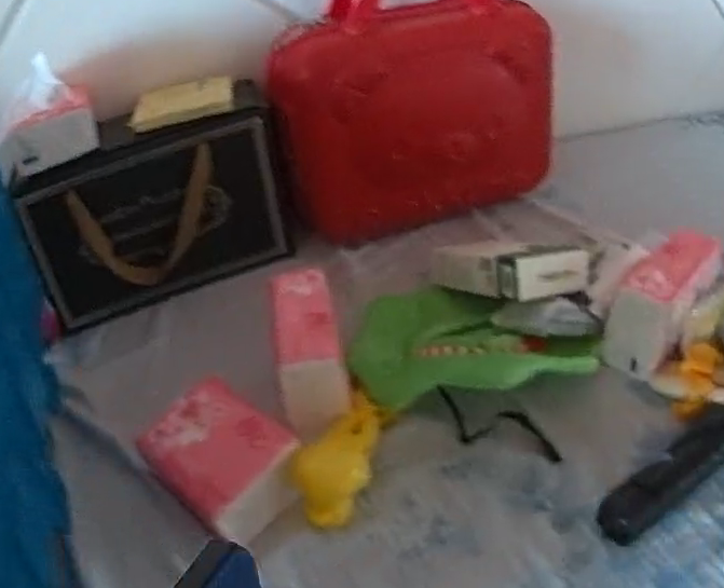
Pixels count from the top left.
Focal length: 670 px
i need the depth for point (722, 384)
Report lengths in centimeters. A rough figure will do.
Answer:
46 centimeters.
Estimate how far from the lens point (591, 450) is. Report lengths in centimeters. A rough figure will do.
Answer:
The depth is 47 centimeters.
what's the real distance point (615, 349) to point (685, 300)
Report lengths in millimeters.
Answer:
Just about 75 millimeters.
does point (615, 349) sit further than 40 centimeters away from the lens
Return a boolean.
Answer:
true
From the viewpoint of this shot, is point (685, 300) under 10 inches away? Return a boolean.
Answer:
false
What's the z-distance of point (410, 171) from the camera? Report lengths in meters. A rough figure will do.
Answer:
0.68 meters or so.
